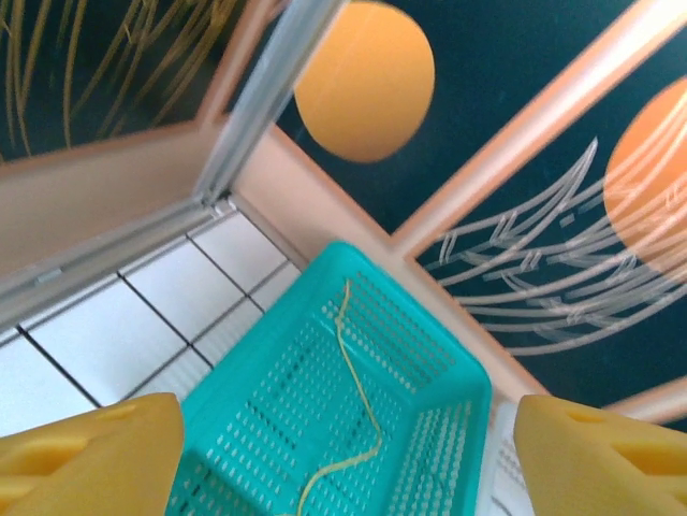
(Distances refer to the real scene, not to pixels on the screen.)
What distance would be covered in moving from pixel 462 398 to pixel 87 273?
1.432 feet

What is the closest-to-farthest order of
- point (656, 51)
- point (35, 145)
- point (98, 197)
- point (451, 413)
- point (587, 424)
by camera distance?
point (587, 424) → point (35, 145) → point (656, 51) → point (98, 197) → point (451, 413)

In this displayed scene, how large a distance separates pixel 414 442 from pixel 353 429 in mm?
77

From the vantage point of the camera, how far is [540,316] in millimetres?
523

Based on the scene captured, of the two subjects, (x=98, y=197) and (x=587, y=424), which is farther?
(x=98, y=197)

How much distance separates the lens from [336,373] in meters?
0.52

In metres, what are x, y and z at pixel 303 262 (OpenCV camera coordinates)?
(-0.056, 0.003, 0.619)

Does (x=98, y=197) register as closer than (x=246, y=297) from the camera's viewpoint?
Yes

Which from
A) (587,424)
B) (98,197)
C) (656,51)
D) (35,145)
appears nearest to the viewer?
(587,424)

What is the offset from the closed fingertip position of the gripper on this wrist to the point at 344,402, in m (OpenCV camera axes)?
(0.002, 0.133, 0.406)

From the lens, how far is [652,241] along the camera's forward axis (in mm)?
434

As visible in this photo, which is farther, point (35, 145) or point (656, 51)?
point (656, 51)

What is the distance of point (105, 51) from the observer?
1.021 feet

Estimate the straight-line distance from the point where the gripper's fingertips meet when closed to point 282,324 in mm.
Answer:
350

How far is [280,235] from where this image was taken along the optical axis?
2.075 ft

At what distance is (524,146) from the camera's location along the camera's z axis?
0.45m

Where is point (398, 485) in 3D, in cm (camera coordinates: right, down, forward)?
(6.2, 24.3, 45.6)

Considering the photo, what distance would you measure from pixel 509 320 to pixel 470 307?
50 millimetres

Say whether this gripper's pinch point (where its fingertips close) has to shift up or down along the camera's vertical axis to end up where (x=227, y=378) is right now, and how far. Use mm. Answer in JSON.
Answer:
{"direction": "down", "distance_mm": 57}

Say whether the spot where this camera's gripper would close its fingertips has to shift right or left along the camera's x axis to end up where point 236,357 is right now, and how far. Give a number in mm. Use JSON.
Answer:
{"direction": "left", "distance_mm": 85}

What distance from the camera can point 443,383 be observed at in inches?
20.93

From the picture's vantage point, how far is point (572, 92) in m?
0.41

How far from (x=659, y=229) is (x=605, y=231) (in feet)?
0.15

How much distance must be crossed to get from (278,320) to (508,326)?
31.3cm

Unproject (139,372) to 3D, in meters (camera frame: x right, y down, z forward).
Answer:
(-0.188, 0.104, 0.391)

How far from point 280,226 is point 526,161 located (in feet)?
1.13

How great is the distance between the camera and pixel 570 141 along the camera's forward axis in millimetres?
427
